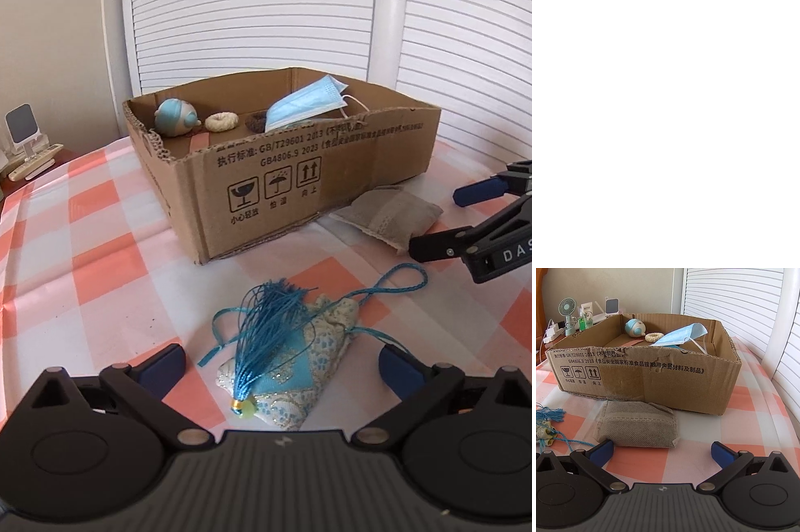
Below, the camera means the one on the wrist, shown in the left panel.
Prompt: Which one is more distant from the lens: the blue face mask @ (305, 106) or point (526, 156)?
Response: Point (526, 156).

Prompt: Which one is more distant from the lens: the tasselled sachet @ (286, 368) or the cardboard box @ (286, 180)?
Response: The cardboard box.

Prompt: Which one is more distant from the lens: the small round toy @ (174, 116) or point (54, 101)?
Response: Point (54, 101).

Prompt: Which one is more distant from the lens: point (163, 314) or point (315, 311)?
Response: Point (163, 314).

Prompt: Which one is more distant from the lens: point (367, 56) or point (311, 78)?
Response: Point (367, 56).

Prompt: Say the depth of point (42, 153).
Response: 48.5cm.

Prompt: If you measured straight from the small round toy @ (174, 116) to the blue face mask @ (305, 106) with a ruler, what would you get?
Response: 14.6cm.

